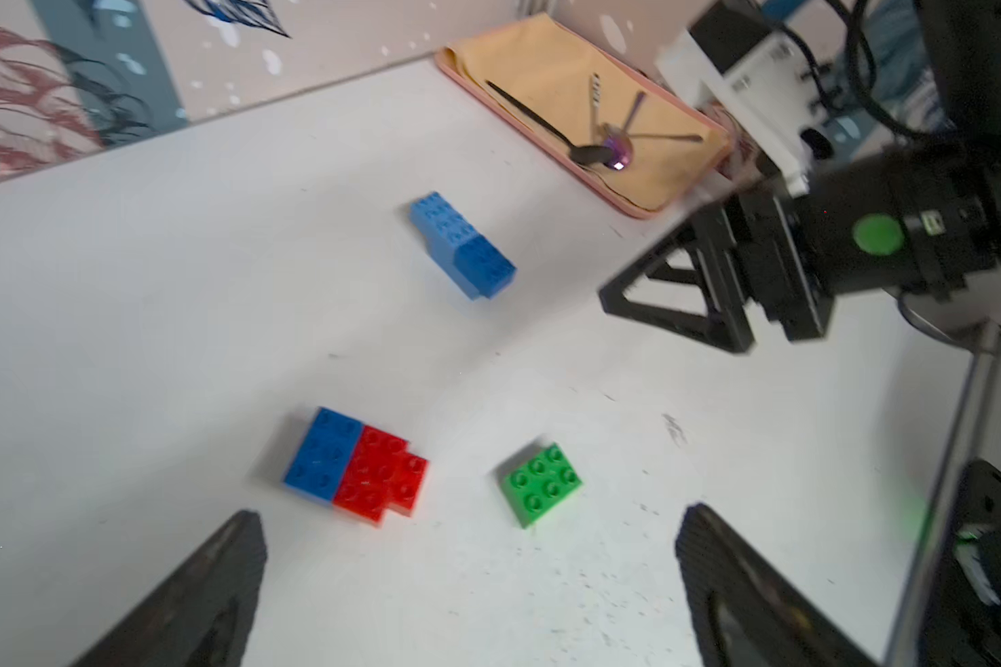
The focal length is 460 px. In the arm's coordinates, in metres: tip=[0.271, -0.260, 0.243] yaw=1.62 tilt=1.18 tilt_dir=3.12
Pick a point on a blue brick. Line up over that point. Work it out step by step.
Blue brick: at (321, 460)
Spot straight below the gripper: (398, 629)
Error right in the picture ≈ -0.057 m
Error up in the picture ≈ 0.077 m
Picture right, in the arm's axes = (cos(yaw), sin(yaw)) = (cos(1.62), sin(1.62)) = (-0.049, 0.999)
Picture up, in the arm's axes = (-sin(yaw), cos(yaw)) = (-0.999, -0.049)
Move = error right * picture right + error up * picture up = -0.057 * (-0.049, 0.999) + 0.077 * (-0.999, -0.049) = (-0.074, -0.061) m
New position = tip + move = (0.271, -0.260) + (-0.074, -0.061) = (0.197, -0.321) m
Distance to move = sqrt((-0.074)^2 + (-0.061)^2) = 0.096 m
Lined up before moving (within 0.02 m)? 0.096 >= 0.02, so no
